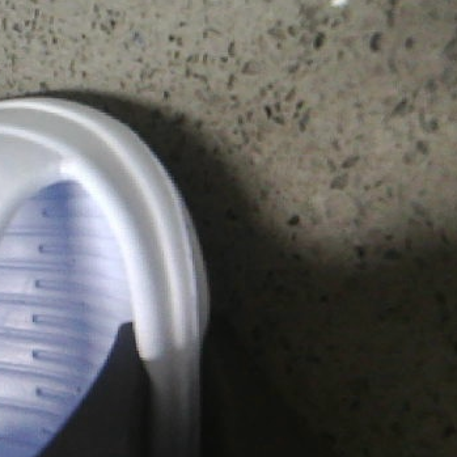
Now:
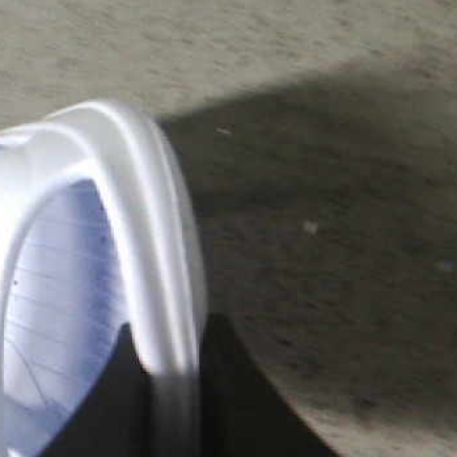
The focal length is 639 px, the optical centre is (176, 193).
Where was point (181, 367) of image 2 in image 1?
moved
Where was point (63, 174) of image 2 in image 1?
moved
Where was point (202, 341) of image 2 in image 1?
on the gripper
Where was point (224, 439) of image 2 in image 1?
on the gripper
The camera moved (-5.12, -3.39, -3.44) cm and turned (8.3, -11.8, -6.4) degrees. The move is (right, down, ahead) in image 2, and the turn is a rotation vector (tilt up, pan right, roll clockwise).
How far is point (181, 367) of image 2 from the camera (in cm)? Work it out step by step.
Match in image 1: it moved, so can't triangulate
Depth by eye ≈ 9.5 cm
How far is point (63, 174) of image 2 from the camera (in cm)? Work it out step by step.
Match in image 1: it moved, so can't triangulate
Depth by eye ≈ 12.6 cm
